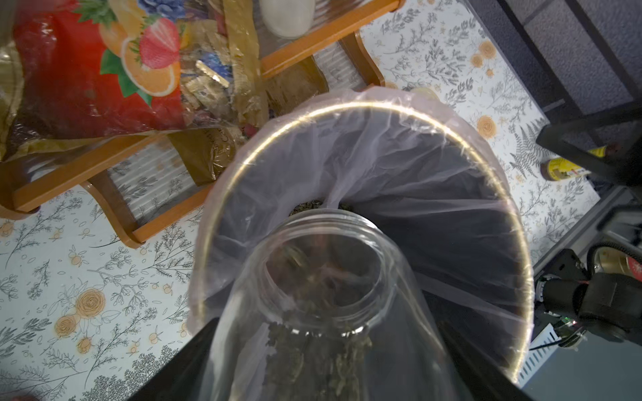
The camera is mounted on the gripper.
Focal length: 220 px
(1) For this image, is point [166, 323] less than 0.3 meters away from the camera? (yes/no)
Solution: No
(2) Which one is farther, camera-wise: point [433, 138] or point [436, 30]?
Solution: point [436, 30]
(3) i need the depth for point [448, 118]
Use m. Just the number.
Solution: 0.164
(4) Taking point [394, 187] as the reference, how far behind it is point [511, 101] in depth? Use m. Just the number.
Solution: 0.241
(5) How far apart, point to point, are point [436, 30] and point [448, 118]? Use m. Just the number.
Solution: 0.475
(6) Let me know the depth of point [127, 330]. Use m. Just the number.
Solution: 0.347
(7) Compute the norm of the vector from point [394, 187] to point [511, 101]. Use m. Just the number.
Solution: 0.454
